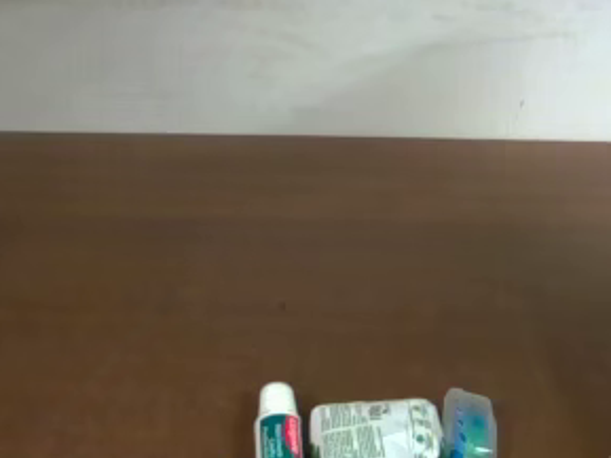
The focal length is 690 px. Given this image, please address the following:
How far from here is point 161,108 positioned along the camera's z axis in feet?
2.050

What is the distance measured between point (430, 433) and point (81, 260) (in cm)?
27.0

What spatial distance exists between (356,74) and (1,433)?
405mm

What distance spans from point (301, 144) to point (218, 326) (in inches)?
10.30

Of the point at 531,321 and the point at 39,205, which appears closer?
the point at 531,321

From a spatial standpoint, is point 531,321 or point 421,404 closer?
point 421,404

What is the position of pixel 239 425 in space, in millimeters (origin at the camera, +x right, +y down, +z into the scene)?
(-31, 95, 327)

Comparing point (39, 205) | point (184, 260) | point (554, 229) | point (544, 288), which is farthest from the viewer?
point (39, 205)

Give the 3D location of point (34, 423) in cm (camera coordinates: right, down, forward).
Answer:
(-13.0, 9.4, 33.0)

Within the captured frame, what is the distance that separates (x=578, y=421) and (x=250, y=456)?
15.9cm

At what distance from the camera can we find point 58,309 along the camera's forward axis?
1.337ft

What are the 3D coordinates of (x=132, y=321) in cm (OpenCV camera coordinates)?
(-10.0, 5.4, 39.7)

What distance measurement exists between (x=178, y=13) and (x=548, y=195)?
33.6 centimetres

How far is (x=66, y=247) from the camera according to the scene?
466 millimetres

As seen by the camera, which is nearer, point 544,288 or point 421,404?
point 421,404

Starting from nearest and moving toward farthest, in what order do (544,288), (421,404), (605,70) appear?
(421,404) < (544,288) < (605,70)

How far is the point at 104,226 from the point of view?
1.612ft

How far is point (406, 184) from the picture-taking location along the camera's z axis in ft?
1.789

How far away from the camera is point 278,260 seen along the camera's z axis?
17.78 inches

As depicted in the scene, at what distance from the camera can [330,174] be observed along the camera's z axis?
1.853ft

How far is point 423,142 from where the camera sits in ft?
2.033

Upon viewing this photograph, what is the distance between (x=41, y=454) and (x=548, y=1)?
495mm

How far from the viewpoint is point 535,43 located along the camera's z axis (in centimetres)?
57.6
